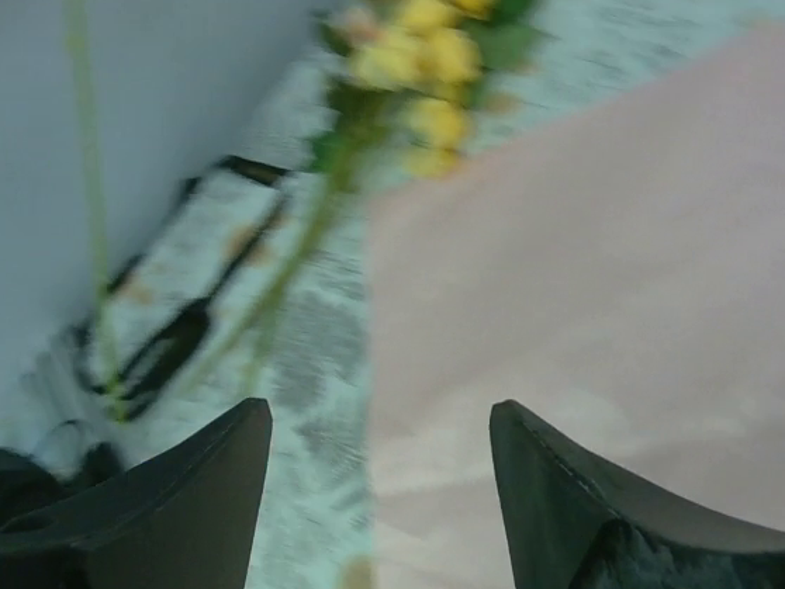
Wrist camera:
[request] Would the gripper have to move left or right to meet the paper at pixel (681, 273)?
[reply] Relative to my fingers, the paper at pixel (681, 273) is on my right.
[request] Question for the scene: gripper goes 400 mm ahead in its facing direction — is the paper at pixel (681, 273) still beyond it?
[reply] no
